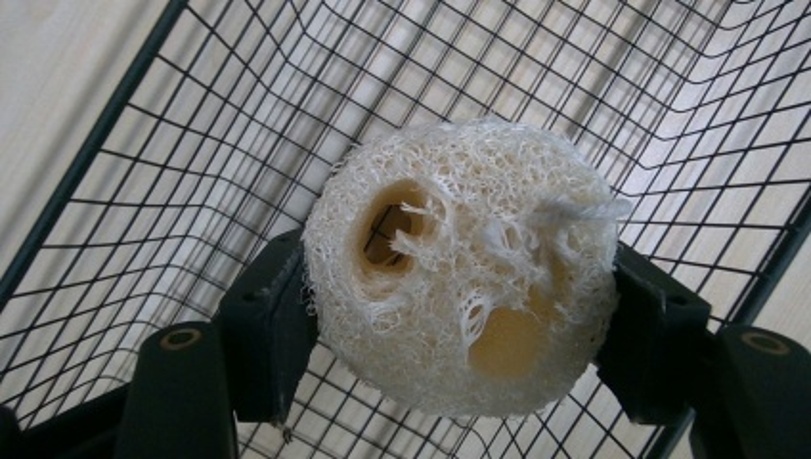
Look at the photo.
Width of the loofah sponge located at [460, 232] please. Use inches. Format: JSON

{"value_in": 2.3}

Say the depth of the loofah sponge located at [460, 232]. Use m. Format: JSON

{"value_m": 0.075}

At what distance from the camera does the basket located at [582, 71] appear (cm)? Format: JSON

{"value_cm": 16.9}

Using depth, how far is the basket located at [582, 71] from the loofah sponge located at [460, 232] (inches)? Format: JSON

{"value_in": 5.1}

